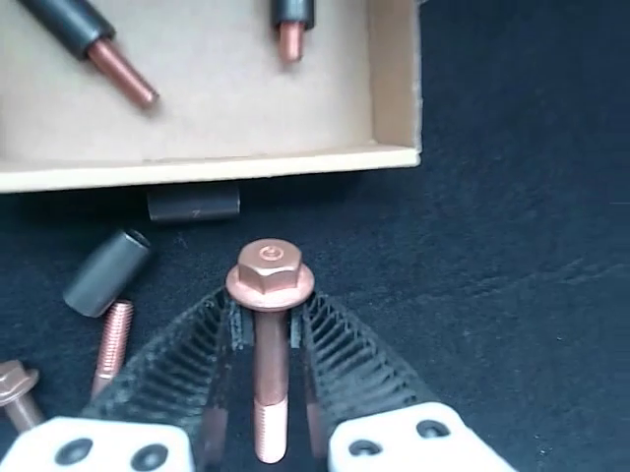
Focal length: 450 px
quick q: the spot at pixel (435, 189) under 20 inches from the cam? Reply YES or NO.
YES
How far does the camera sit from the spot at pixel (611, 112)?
8.2 inches
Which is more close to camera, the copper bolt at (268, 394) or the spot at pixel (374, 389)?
The spot at pixel (374, 389)
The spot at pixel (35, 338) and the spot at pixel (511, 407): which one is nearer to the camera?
The spot at pixel (35, 338)
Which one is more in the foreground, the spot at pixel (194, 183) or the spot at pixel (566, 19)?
The spot at pixel (194, 183)
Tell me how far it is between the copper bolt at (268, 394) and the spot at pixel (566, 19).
7.8 inches
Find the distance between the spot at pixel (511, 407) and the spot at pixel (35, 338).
8.5 inches
